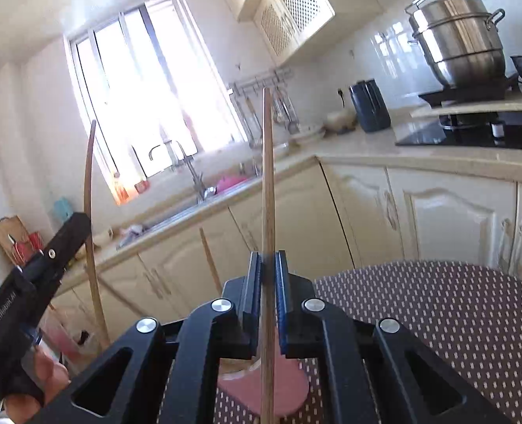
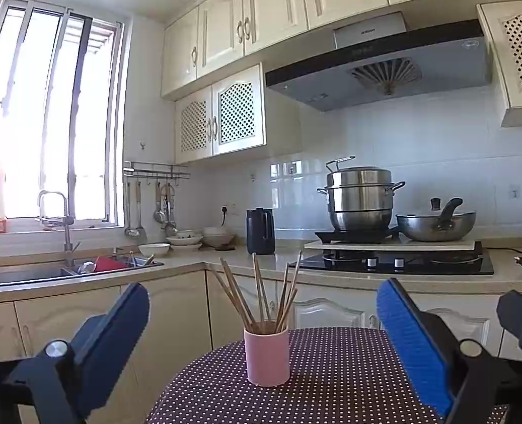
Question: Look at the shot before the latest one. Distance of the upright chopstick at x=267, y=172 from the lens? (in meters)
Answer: Approximately 0.143 m.

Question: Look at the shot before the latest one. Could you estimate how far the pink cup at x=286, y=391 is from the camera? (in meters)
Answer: Approximately 0.194 m.

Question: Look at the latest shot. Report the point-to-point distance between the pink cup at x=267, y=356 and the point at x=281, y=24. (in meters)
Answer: Approximately 1.352 m.

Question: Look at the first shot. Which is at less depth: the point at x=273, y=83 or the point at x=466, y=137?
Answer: The point at x=466, y=137.

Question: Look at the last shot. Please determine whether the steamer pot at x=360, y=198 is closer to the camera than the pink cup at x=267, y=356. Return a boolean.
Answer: False

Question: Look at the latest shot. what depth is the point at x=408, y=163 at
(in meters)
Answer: Approximately 1.345 m.

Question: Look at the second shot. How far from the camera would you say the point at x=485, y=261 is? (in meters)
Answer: Approximately 0.868 m.

